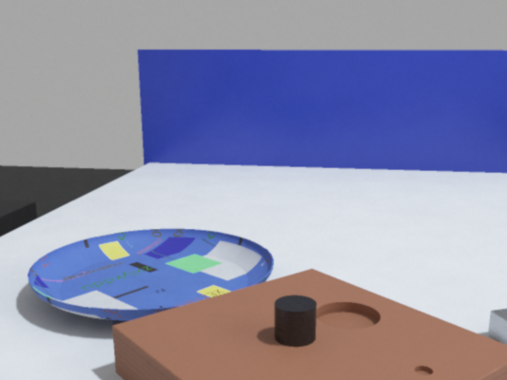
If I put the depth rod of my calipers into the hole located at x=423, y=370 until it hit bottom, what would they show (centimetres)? 0.3 cm
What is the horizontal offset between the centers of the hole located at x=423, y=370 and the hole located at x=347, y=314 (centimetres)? 8.1 cm
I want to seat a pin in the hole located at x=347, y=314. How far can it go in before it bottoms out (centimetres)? 0.8 cm
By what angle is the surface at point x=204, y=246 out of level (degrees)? 29°
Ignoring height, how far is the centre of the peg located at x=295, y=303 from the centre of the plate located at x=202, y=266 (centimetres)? 20.4 cm
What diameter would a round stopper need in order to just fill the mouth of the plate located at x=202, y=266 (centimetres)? 21.0 cm
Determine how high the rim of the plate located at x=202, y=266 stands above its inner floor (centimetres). 1.9 cm
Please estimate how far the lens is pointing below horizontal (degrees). 12°
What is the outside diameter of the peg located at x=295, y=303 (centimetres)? 2.6 cm
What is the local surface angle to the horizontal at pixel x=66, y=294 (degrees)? 0°
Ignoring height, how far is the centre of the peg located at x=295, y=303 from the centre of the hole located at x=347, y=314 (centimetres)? 5.0 cm
